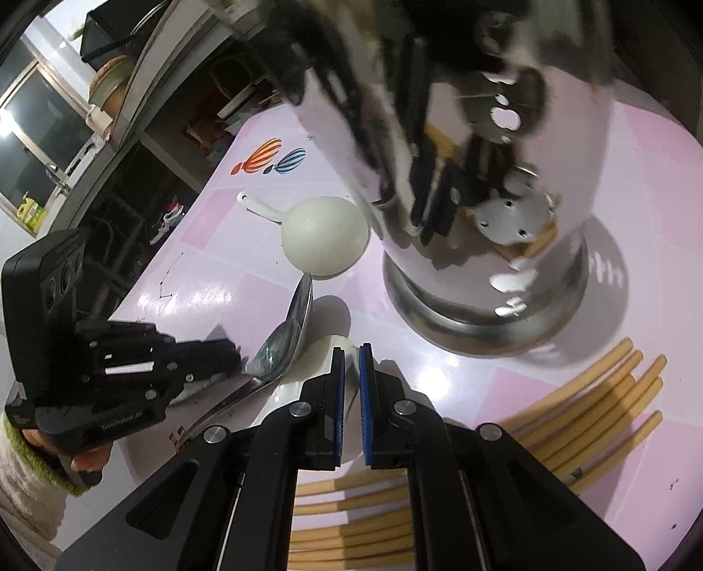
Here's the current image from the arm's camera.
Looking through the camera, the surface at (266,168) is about 30 cm away.
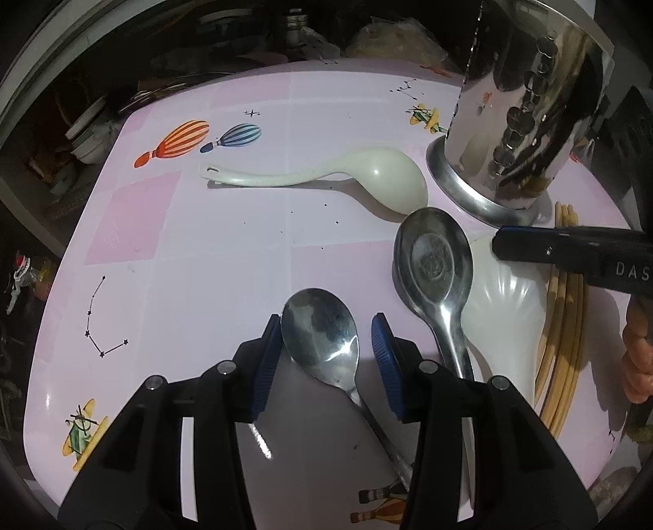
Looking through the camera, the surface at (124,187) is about 19 cm away.
